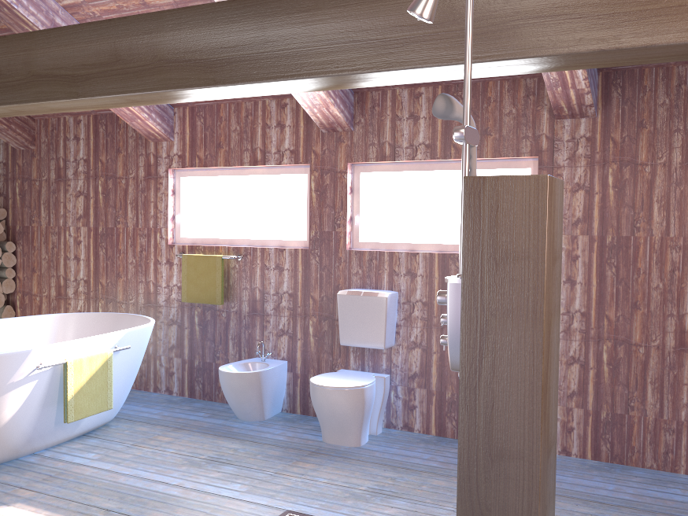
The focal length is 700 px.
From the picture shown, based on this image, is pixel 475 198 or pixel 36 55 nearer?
pixel 475 198

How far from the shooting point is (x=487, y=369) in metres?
2.13

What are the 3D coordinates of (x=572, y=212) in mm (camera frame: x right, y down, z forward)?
(1314, -260, 4001)

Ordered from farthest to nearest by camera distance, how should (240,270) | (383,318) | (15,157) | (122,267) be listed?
(15,157)
(122,267)
(240,270)
(383,318)

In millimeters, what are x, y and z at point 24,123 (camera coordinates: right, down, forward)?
(-2708, -1145, 5941)

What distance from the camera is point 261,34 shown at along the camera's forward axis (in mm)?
3223

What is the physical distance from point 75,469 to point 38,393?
0.46 metres

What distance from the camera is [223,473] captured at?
12.2 ft

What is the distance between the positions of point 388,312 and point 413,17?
202 centimetres

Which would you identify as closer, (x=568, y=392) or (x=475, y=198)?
(x=475, y=198)

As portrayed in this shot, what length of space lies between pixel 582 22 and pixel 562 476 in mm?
2359

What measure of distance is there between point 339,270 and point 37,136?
3134 millimetres

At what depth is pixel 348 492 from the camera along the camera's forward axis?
3472mm

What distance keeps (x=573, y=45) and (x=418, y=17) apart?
68 cm

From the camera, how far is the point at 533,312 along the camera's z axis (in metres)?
2.06

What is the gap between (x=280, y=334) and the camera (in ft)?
16.2

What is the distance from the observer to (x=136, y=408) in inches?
197

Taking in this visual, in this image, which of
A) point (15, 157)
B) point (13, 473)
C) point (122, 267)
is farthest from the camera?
point (15, 157)

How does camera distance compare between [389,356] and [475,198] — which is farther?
[389,356]

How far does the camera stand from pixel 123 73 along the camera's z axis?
360cm

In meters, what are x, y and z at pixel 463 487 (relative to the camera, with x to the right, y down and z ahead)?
(0.37, 0.72, 2.17)

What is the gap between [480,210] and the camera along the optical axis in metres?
2.12

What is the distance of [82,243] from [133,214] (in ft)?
2.02
